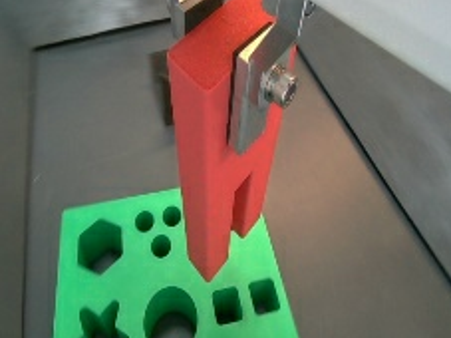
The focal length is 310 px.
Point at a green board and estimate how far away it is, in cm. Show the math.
Location: (126, 275)
Edges: (56, 307), (287, 307)
Apparent span = 287 - 56 = 231 px
True span: about 23.0 cm
Distance from the camera = focal length * true span / apparent span = 310 * 23.0 / 231 = 30.9 cm
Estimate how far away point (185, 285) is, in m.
0.321
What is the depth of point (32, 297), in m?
0.362
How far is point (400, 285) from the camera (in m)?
0.378
